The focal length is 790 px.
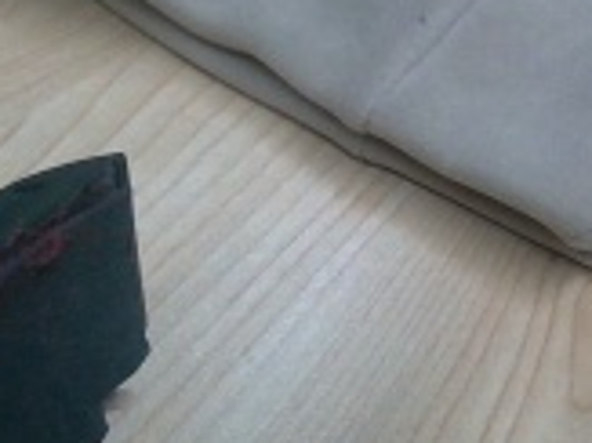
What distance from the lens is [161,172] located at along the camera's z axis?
0.573 feet

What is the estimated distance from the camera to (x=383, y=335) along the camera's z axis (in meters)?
0.147

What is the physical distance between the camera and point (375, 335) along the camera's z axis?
0.147 m

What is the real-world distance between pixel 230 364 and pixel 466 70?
0.076 metres

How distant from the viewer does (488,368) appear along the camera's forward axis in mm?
142

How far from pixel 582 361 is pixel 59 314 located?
0.099m

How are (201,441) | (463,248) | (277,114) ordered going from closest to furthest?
(201,441) → (463,248) → (277,114)

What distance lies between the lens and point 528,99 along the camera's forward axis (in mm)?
159

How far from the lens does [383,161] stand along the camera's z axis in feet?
0.564

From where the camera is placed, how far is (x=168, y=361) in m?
0.145

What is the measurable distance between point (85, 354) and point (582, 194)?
0.104 meters

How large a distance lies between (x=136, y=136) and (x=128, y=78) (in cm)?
2.0

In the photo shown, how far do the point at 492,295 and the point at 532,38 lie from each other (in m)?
0.057

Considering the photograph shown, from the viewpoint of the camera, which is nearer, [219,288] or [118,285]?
[118,285]

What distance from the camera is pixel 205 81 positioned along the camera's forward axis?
19.3 cm

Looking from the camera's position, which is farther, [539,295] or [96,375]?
[539,295]

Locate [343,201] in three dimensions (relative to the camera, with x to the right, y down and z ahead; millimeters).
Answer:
(10, -4, 168)

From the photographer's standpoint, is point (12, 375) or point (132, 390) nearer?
point (12, 375)

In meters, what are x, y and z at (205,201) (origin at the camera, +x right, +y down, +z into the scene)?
(-0.018, -0.004, 0.169)

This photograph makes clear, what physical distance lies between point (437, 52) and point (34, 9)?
4.25 inches

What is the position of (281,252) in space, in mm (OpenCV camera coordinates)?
(-2, 6, 160)

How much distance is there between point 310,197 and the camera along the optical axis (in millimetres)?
168

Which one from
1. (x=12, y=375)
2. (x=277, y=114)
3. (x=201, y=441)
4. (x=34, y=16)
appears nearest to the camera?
(x=12, y=375)
